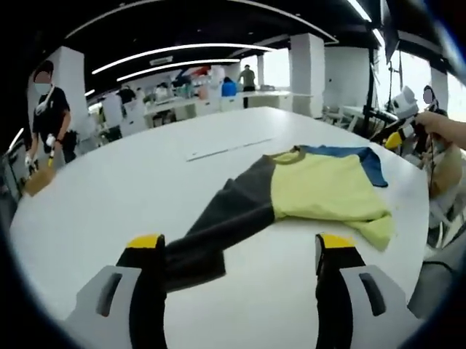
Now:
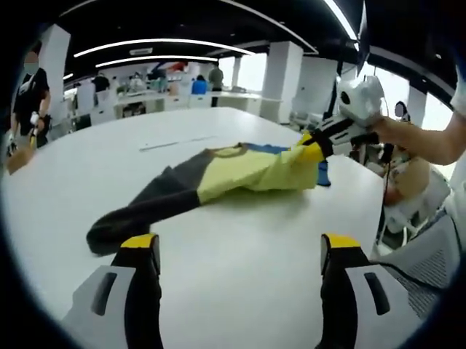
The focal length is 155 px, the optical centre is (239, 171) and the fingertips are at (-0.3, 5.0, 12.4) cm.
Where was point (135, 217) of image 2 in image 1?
[206, 245]
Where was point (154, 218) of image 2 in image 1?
[228, 243]
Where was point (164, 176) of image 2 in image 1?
[228, 191]
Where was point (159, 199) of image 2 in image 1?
[234, 221]
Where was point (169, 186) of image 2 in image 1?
[237, 202]
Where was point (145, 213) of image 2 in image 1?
[219, 238]
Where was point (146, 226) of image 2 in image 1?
[219, 253]
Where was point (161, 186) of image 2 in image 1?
[228, 203]
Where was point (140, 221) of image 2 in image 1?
[214, 249]
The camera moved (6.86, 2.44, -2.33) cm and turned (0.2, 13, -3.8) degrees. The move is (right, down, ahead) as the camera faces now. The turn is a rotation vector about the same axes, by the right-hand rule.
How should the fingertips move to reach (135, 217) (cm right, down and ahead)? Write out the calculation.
Same point in image 1: (206, 245)
Lens distortion: too large to triangulate
Depth by eye ≈ 18.2 cm
Right of the camera ≈ -15.3 cm
Down from the camera ≈ 6.8 cm
Offset = (right, down, depth) − fingertips = (-15.3, 6.8, 18.2) − (-0.3, 5.0, 12.4) = (-15.0, 1.8, 5.8) cm
Would the fingertips close on that exact spot? no
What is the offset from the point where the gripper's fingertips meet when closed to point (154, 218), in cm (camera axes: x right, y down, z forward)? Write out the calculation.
Same point in image 1: (228, 243)
Lens distortion: too large to triangulate
Depth by eye ≈ 20.2 cm
Right of the camera ≈ -12.8 cm
Down from the camera ≈ 7.2 cm
Offset = (right, down, depth) − fingertips = (-12.8, 7.2, 20.2) − (-0.3, 5.0, 12.4) = (-12.5, 2.2, 7.8) cm
Would the fingertips close on that exact spot? no
